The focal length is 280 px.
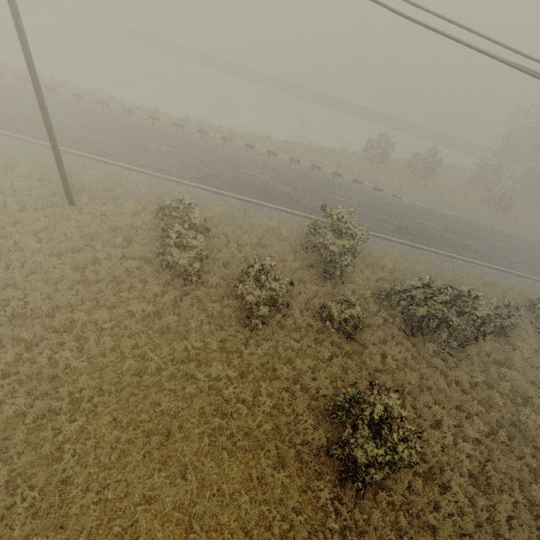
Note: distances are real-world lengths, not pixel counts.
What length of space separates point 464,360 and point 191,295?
13.7 m

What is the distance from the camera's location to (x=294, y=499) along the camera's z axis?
26.7 feet

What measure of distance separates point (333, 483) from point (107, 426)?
7.33 meters

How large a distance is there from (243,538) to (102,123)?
2571 cm

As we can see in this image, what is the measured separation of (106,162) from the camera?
17948mm

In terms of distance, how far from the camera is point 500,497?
9883 millimetres

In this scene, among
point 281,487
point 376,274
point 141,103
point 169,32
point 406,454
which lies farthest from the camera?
point 169,32

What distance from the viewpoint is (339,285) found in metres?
15.2

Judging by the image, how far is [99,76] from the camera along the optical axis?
30212mm

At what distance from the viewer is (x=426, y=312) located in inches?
514

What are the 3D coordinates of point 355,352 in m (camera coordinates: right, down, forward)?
(3.91, 3.78, 12.94)

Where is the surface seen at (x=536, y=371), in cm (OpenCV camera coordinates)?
(1390, 529, 1472)

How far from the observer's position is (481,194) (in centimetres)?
3369

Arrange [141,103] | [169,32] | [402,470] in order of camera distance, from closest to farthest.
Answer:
[402,470]
[141,103]
[169,32]

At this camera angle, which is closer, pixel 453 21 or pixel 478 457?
pixel 453 21

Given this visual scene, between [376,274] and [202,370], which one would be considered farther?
[376,274]

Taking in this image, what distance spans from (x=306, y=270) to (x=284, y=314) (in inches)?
164

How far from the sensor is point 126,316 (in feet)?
36.9

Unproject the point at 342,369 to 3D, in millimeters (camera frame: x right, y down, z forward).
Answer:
(2994, 4113, 11708)

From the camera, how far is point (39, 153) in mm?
16978
